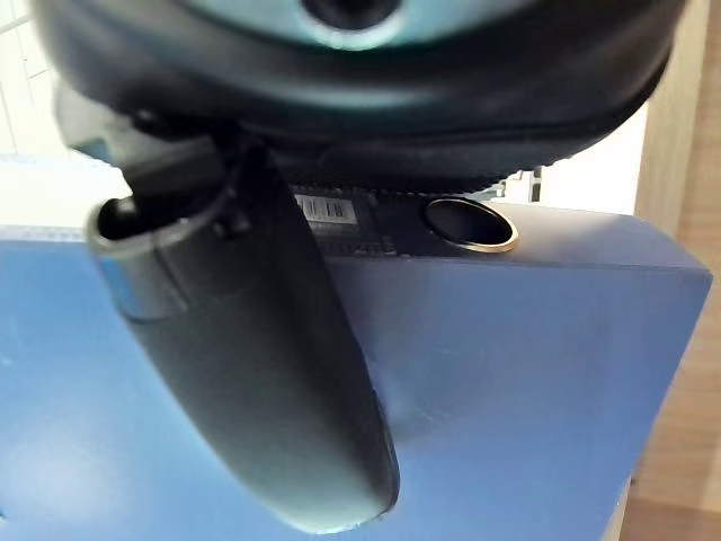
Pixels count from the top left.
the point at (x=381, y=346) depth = 9.1cm
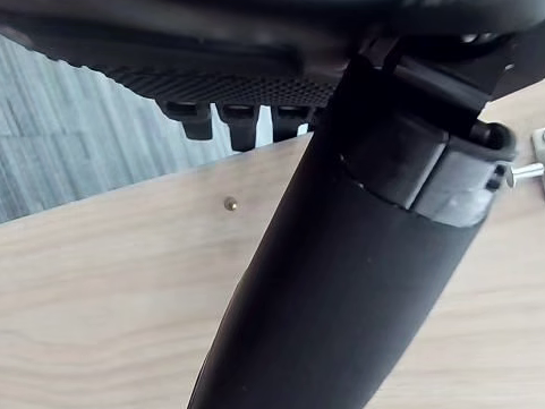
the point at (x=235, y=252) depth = 19.5cm
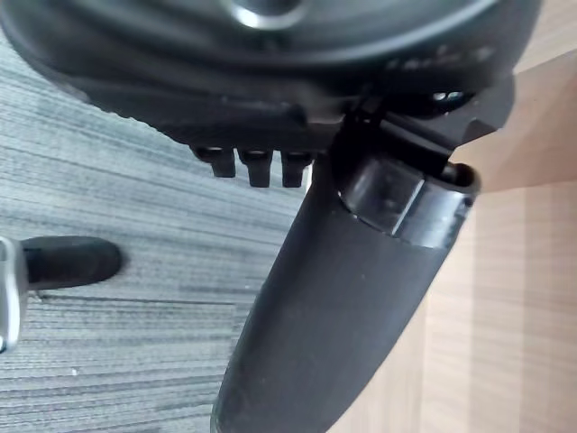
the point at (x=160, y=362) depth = 42.8cm
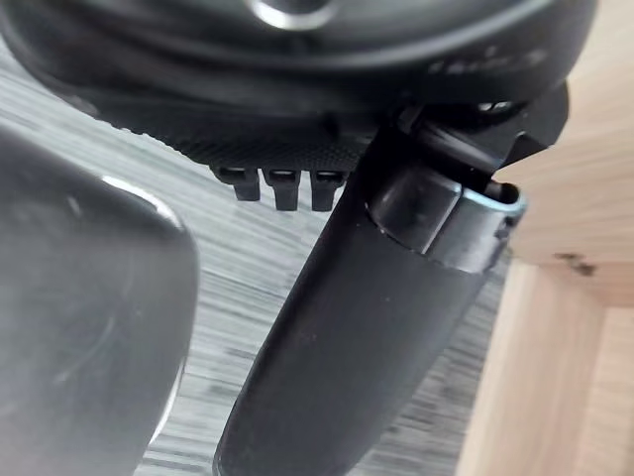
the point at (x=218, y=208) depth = 56.6cm
